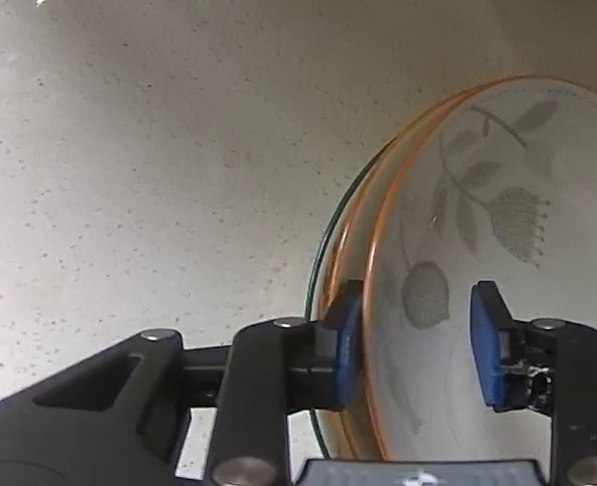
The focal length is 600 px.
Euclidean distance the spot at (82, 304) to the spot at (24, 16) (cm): 10.4
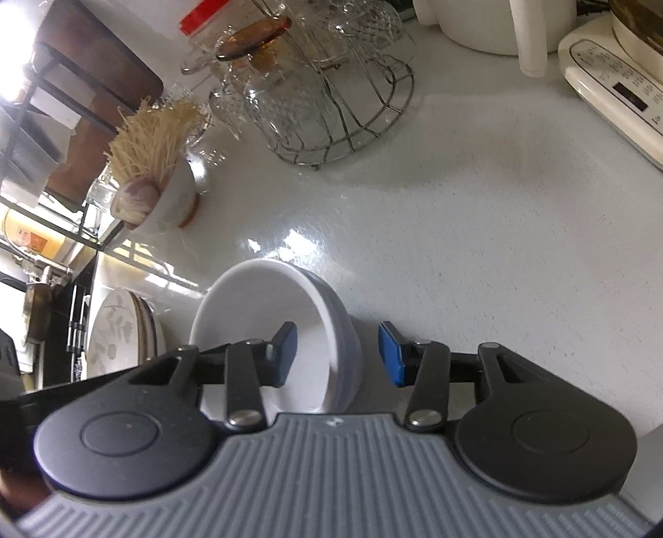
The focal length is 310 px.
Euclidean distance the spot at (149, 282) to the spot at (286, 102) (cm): 30.6
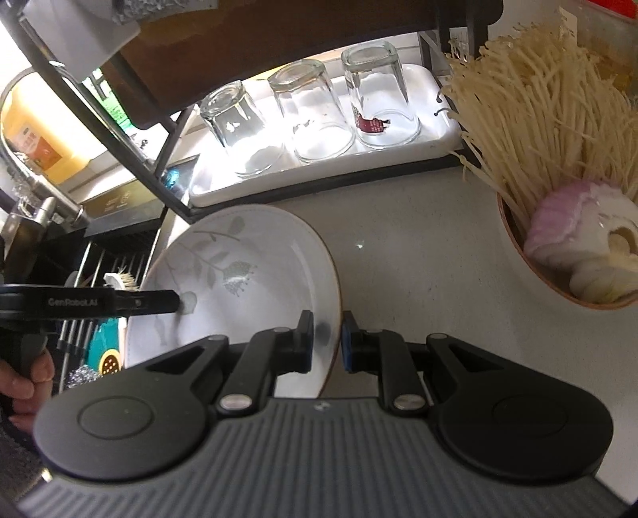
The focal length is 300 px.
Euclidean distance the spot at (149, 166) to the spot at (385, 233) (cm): 23.3
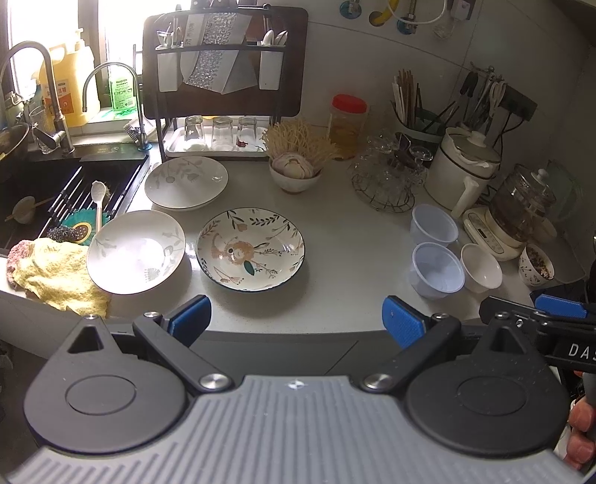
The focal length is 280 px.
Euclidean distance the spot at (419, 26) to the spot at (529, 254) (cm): 68.3
